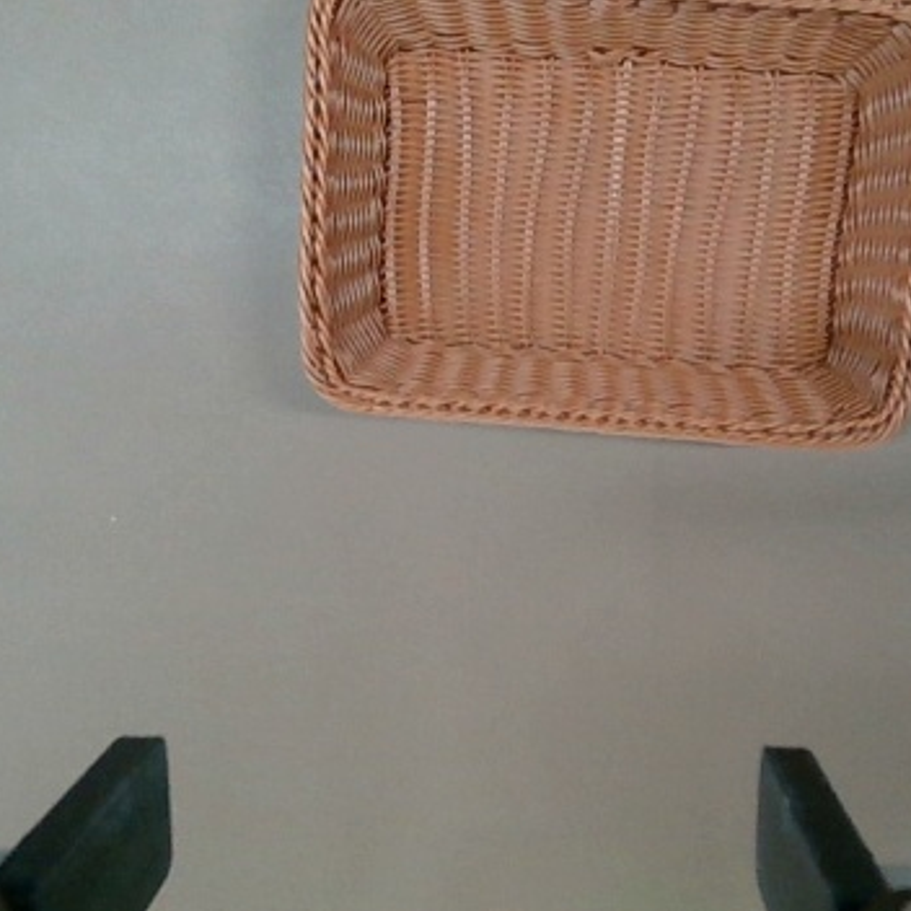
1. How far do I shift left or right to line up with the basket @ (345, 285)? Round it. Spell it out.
left nine centimetres
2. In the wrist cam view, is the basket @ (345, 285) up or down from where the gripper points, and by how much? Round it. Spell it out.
up ten centimetres
